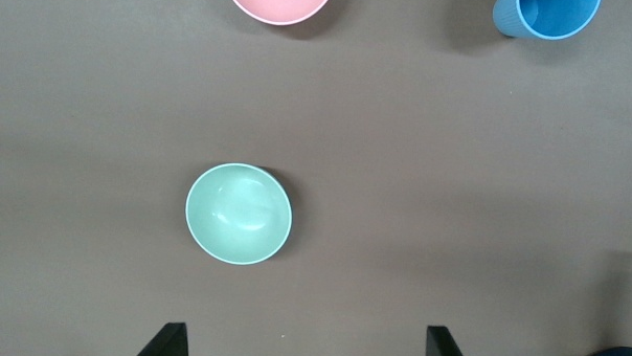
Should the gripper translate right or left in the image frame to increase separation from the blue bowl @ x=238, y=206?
right
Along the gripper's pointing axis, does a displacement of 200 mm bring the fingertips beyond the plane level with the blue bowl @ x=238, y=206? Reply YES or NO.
NO
